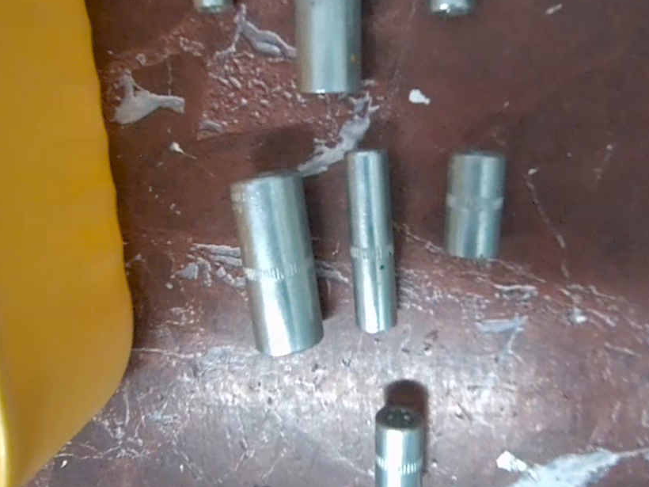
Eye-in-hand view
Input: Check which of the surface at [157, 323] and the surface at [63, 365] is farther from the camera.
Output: surface at [157, 323]
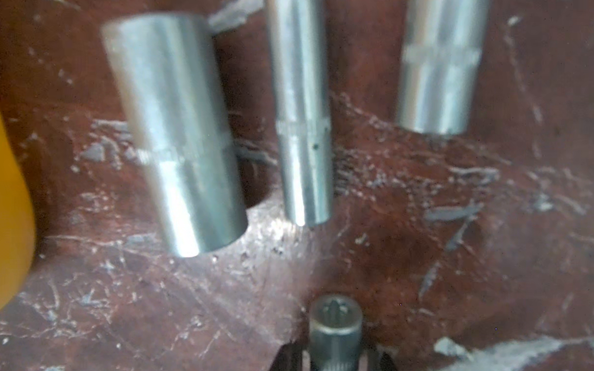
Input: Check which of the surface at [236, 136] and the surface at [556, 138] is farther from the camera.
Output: surface at [236, 136]
